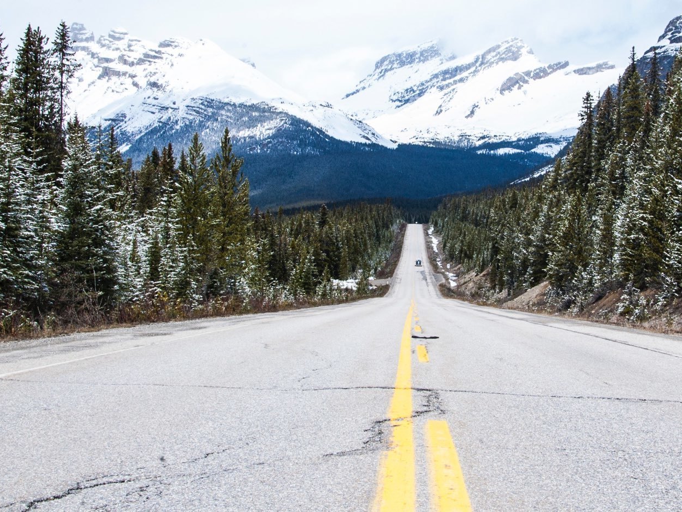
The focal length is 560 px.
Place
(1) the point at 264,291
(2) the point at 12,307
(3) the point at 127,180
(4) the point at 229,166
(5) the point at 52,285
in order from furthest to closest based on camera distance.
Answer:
(3) the point at 127,180 > (1) the point at 264,291 > (4) the point at 229,166 > (5) the point at 52,285 > (2) the point at 12,307

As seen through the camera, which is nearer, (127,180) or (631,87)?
(631,87)

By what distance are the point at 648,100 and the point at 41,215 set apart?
49.3 meters

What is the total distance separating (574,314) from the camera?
31.0 meters

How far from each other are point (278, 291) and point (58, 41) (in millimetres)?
23366

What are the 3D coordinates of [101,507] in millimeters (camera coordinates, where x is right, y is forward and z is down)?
(-1074, 2689, 1144)

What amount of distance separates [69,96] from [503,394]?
153 ft

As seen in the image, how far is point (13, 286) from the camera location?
19617mm

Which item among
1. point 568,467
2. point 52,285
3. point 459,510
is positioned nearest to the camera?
point 459,510

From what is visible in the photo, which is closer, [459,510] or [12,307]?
[459,510]

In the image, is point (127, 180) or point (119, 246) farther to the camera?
point (127, 180)

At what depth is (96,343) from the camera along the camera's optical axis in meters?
10.2

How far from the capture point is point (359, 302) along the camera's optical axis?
168 feet

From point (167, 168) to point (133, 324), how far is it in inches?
2075

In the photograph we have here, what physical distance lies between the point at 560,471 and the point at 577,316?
2959 centimetres

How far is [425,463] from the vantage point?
313 cm

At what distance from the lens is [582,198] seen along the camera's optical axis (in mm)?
51061

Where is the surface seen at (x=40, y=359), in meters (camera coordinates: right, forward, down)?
(-3.88, 7.83, 1.36)

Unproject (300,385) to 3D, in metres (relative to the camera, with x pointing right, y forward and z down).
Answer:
(-0.39, 5.72, 1.31)

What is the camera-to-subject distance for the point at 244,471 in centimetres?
311

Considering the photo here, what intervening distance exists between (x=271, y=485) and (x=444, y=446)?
3.74 ft

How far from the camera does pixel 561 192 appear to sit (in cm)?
5419

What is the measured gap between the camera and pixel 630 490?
8.62 feet
